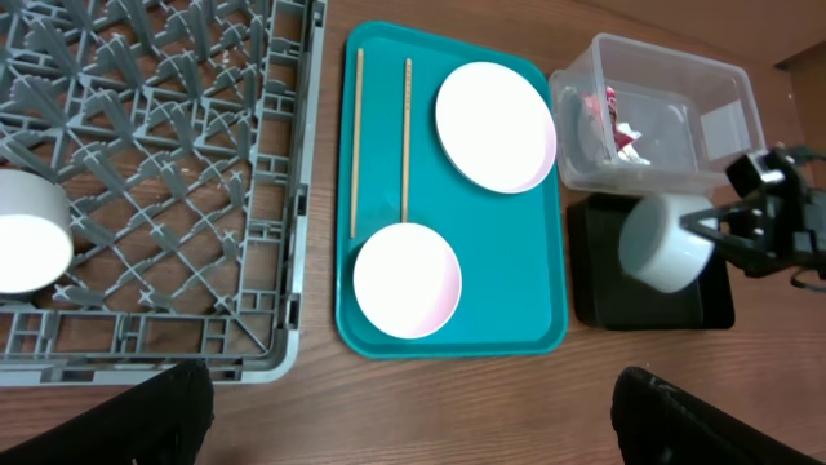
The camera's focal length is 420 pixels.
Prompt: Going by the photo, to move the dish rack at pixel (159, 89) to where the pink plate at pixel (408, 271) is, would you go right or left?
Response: Right

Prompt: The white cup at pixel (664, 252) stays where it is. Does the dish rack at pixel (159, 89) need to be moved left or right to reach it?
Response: Right

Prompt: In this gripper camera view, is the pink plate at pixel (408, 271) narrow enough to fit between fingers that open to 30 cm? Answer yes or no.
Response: Yes

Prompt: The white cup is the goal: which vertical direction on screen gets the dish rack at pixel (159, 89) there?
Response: Down

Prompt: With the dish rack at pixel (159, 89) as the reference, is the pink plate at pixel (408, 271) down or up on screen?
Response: Down

